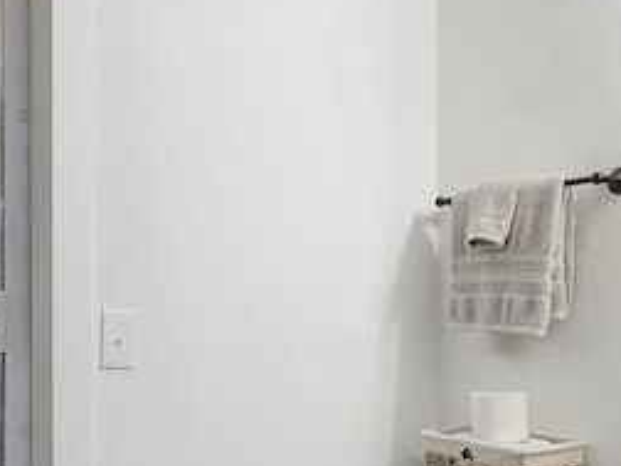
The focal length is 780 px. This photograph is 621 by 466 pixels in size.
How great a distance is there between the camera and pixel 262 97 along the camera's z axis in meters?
1.94

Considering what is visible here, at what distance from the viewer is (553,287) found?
6.08 ft

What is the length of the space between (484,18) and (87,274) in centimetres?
122

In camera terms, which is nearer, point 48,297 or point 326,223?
point 48,297

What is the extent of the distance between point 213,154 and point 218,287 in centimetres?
31

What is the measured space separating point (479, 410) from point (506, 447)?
117 mm

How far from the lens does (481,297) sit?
197 centimetres

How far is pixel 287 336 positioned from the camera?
1941 millimetres

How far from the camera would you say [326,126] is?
205cm

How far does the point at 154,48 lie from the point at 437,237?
0.94 m

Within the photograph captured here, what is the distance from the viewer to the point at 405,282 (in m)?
2.18

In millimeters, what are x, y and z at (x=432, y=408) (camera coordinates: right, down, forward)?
(324, 484, 2200)

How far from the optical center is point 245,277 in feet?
6.18

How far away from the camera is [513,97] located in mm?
2067

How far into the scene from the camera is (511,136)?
207cm

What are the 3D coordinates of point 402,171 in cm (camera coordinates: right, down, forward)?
(23, -16, 219)

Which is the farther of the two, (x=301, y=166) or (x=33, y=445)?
(x=301, y=166)

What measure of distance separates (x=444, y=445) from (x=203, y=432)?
57cm

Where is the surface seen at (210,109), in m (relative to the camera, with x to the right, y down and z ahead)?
(-0.24, -0.29, 1.85)

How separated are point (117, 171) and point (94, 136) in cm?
9

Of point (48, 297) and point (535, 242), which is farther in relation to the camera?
point (535, 242)
